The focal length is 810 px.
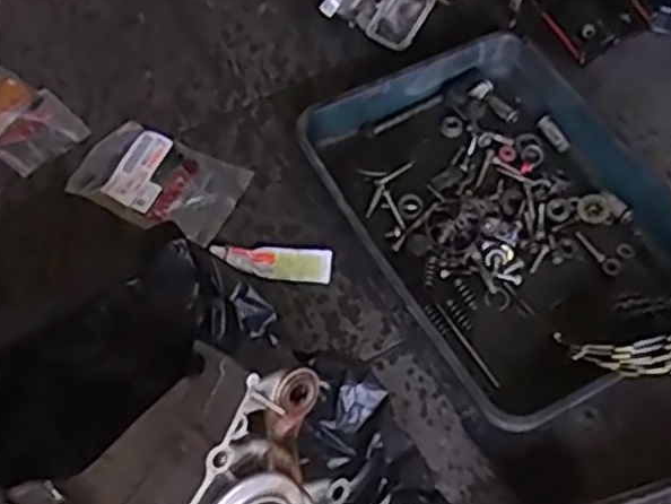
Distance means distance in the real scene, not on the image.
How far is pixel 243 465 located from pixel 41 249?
422mm

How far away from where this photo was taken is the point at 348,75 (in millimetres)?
855

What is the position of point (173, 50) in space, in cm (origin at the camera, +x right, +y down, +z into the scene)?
(-17.0, -21.1, 84.8)

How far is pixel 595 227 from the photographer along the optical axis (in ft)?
2.508

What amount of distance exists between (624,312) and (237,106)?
0.416 metres

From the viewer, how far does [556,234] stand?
75.4cm

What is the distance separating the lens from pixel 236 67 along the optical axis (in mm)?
841

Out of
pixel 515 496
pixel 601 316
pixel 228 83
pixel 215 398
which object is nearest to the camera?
pixel 215 398

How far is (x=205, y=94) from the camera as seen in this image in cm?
82.3

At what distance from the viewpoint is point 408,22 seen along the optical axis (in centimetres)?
83.7

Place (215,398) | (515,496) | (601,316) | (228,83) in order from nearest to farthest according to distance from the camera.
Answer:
(215,398)
(515,496)
(601,316)
(228,83)

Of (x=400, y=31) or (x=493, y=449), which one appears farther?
(x=400, y=31)

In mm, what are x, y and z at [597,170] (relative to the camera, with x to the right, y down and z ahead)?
(250, -78, 791)

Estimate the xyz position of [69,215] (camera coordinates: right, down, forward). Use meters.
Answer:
(-0.246, -0.034, 0.735)

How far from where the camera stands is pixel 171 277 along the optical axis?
0.551 meters

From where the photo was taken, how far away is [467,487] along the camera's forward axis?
63.9 cm

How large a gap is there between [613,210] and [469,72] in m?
0.201

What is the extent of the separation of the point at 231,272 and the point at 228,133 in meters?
0.300

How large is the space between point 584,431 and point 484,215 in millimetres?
210

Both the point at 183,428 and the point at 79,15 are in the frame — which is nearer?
the point at 183,428

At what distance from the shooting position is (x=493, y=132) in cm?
80.6

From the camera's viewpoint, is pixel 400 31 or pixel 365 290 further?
pixel 400 31

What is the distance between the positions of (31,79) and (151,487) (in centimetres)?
58.9
